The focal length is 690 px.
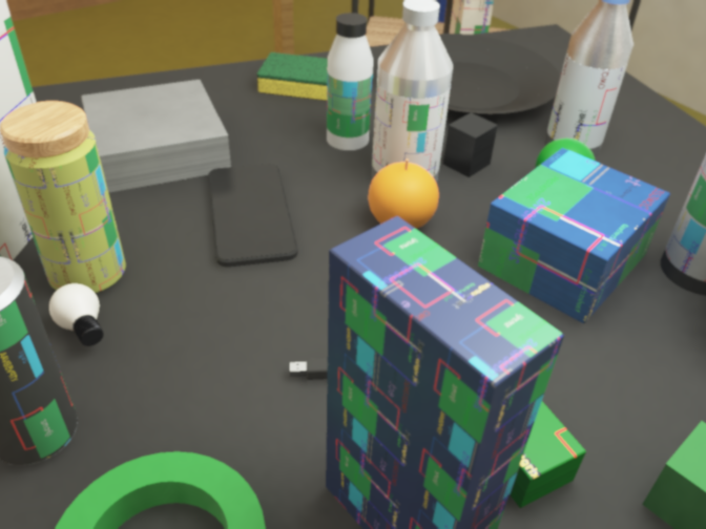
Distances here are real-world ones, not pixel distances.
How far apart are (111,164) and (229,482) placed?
0.354 meters

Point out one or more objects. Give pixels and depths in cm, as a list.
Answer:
- bottle [412,92]: 59.7 cm
- jar [63,194]: 48.1 cm

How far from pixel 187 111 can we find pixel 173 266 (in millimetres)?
192

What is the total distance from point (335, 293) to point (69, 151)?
0.854ft

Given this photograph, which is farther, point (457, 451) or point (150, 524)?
point (150, 524)

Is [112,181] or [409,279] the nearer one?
[409,279]

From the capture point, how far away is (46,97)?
2.593 ft

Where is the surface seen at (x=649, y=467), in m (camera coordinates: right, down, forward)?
(0.195, 0.133, 0.446)

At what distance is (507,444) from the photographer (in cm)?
29.5

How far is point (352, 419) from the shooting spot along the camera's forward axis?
1.164ft

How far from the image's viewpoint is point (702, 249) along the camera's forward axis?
0.550m

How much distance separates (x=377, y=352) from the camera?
11.99 inches

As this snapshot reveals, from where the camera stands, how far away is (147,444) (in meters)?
0.448

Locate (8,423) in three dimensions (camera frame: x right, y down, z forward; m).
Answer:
(-0.199, 0.092, 0.401)

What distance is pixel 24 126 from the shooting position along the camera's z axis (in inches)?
18.31

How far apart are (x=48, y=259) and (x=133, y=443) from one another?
16.5cm

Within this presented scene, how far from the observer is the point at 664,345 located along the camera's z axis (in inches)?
20.81

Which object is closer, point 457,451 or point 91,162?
point 457,451
